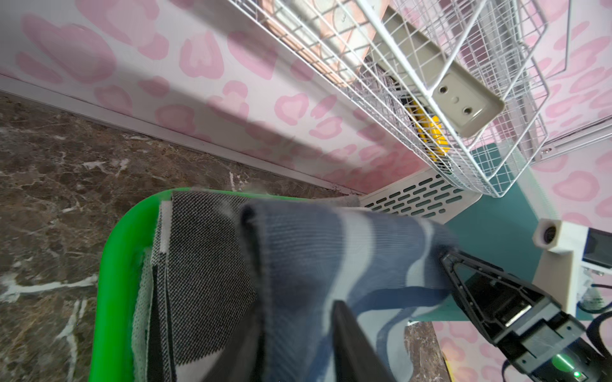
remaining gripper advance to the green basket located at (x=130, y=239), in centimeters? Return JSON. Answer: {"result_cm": 7.7}
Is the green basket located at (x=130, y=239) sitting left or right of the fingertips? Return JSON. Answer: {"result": "left"}
